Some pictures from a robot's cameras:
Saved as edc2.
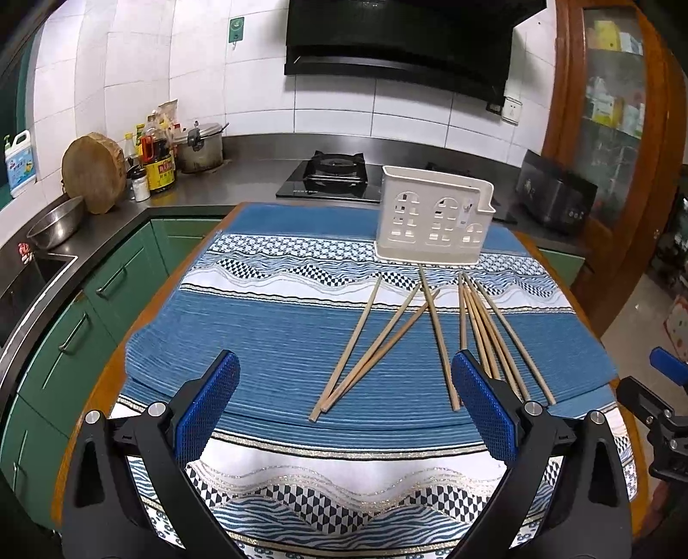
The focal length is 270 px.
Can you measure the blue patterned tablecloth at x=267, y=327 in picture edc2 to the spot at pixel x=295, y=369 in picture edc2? Estimated: 2.7 inches.
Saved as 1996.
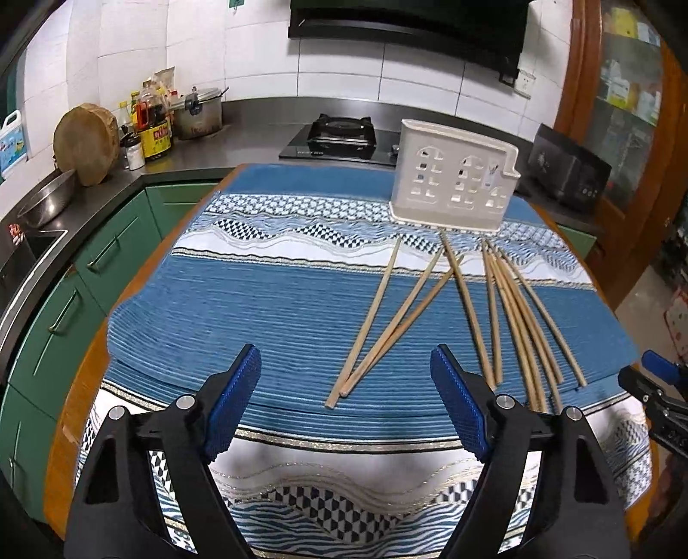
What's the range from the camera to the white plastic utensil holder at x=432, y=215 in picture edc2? It's about 15.1 inches away.
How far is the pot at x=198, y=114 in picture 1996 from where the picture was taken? 28.7 inches from the camera.
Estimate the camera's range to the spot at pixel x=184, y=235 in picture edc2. About 28.4 inches.
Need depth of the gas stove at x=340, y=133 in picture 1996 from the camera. Its depth is about 28.8 inches.
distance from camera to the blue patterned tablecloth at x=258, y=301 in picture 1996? I'd estimate 10.1 inches.
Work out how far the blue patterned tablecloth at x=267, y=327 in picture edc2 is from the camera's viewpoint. That's 12.1 inches.
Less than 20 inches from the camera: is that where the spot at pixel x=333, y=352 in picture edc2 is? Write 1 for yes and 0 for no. 1
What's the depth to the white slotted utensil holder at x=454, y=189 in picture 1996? 13.5 inches.
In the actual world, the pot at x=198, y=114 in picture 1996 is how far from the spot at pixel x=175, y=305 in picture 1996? It's about 34.6 inches.
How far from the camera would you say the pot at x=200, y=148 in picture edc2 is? It's roughly 32.1 inches from the lens.
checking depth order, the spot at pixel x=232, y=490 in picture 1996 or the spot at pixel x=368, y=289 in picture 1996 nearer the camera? Closer: the spot at pixel x=232, y=490 in picture 1996
